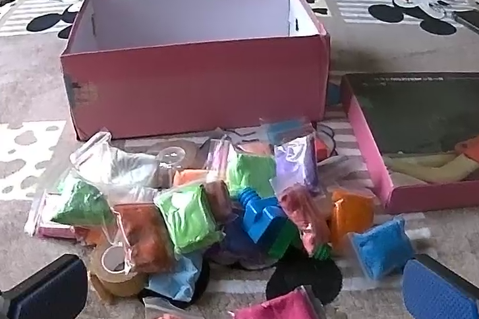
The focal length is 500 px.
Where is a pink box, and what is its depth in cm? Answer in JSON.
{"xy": [190, 53], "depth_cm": 48.0}
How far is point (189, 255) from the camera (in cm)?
38.3
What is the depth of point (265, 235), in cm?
38.6
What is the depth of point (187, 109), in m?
0.518
